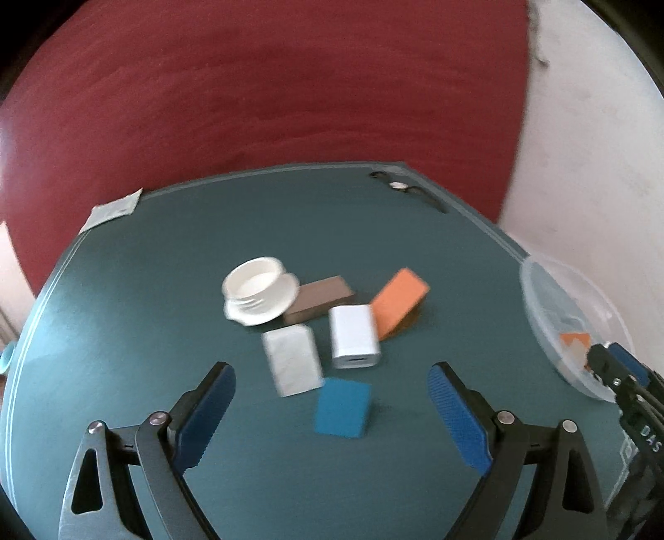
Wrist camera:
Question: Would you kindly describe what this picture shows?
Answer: A robot gripper with blue pads reaches over a dark green surface holding several small blocks and a white cup, with a clear bowl off to the right.

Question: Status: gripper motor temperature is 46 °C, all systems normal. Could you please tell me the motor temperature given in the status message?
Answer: 46 °C

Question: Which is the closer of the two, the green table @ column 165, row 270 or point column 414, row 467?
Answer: Should be point column 414, row 467.

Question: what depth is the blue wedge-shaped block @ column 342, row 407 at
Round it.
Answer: Approximately 14cm.

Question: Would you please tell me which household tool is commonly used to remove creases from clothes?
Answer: An iron

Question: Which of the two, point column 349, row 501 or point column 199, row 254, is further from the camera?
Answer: Point column 199, row 254, by depth.

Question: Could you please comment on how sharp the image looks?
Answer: The image looks slightly soft, though the main objects are still easy to make out.

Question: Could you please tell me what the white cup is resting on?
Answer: A white saucer

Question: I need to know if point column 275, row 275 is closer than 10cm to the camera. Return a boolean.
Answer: False

